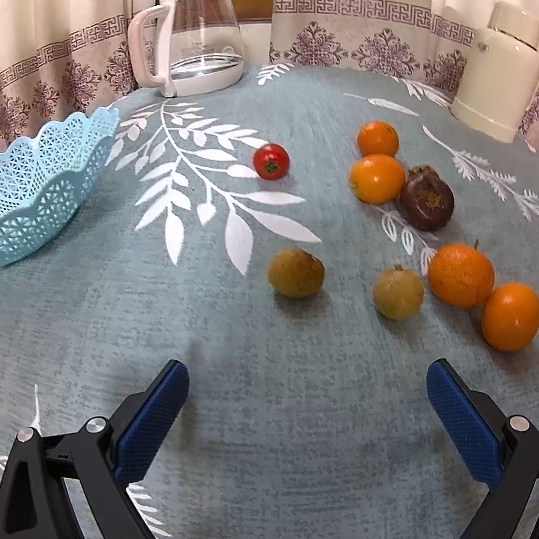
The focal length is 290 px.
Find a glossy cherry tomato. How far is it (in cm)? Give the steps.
Location: (270, 160)
Edge pixels: (254, 169), (288, 154)
Span in pixels = √((288 - 254)² + (169 - 154)²) = 37 px
Physical span ≈ 2.7 cm
Distance = focal length × physical span / span in pixels = 290 × 2.7 / 37 = 21.2 cm
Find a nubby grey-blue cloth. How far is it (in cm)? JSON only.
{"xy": [308, 444], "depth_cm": 10.8}
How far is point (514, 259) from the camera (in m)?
0.188
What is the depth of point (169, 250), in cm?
16.7
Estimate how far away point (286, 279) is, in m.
0.142
